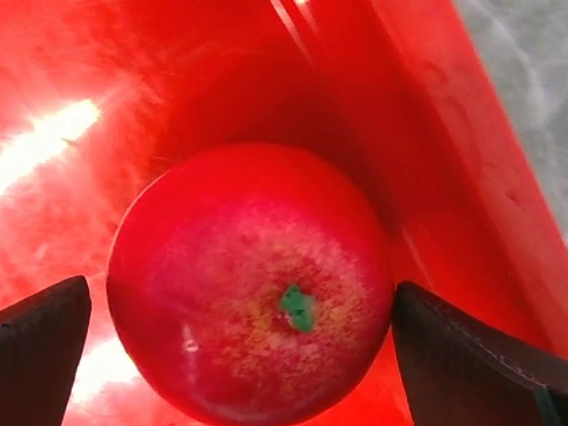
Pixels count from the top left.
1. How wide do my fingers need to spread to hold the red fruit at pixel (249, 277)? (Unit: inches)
The estimated width of the red fruit at pixel (249, 277) is 2.7 inches.
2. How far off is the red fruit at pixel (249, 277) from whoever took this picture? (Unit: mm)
The distance between the lens and the red fruit at pixel (249, 277) is 121 millimeters.
